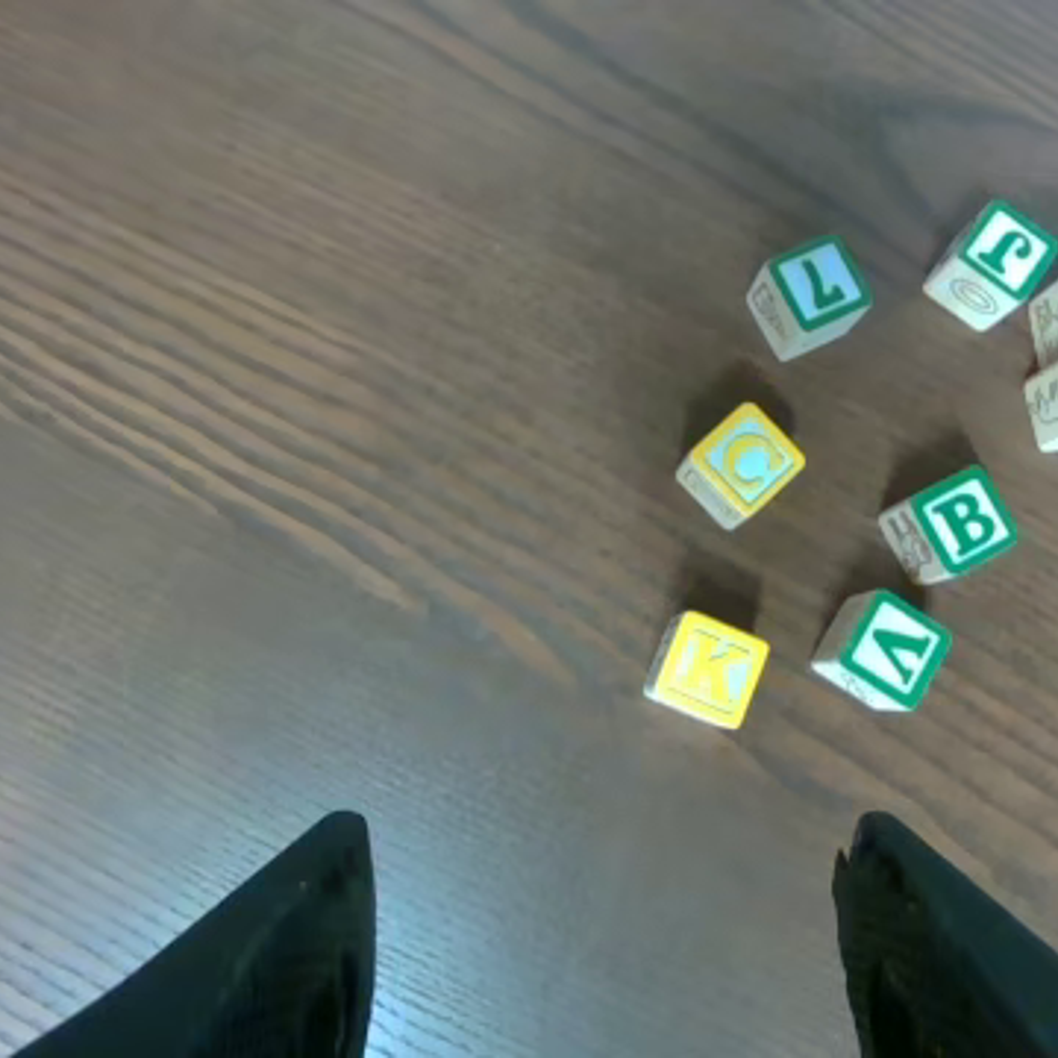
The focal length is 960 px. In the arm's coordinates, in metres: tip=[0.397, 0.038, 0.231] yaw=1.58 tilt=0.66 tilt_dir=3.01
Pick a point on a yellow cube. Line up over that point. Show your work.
Yellow cube: pixel (706, 665)
Spot straight below the gripper: (521, 761)
Error right in the picture ≈ 0.057 m
Error up in the picture ≈ 0.032 m
Picture right, in the arm's axes = (cos(yaw), sin(yaw)) = (cos(1.58), sin(1.58)) = (-0.009, 1.000)
Picture up, in the arm's axes = (-sin(yaw), cos(yaw)) = (-1.000, -0.009)
Move = error right × picture right + error up × picture up = 0.057 × (-0.009, 1.000) + 0.032 × (-1.000, -0.009) = (-0.033, 0.057) m
Target = tip + move = (0.397, 0.038) + (-0.033, 0.057) = (0.364, 0.095) m
Distance to move = √((-0.033)² + 0.057²) = 0.066 m
Lined up to begin with (within 0.02 m)? 0.066 ≥ 0.02, so no
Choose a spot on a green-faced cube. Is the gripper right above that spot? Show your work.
Green-faced cube: pixel (812, 298)
Spot straight below the gripper: (521, 761)
Error right in the picture ≈ 0.095 m
Error up in the picture ≈ 0.159 m
Picture right, in the arm's axes = (cos(yaw), sin(yaw)) = (cos(1.58), sin(1.58)) = (-0.009, 1.000)
Picture up, in the arm's axes = (-sin(yaw), cos(yaw)) = (-1.000, -0.009)
Move = error right × picture right + error up × picture up = 0.095 × (-0.009, 1.000) + 0.159 × (-1.000, -0.009) = (-0.160, 0.094) m
Target = tip + move = (0.397, 0.038) + (-0.160, 0.094) = (0.237, 0.132) m
Distance to move = √((-0.160)² + 0.094²) = 0.186 m
Lined up (within 0.02 m)? 0.186 ≥ 0.02, so no
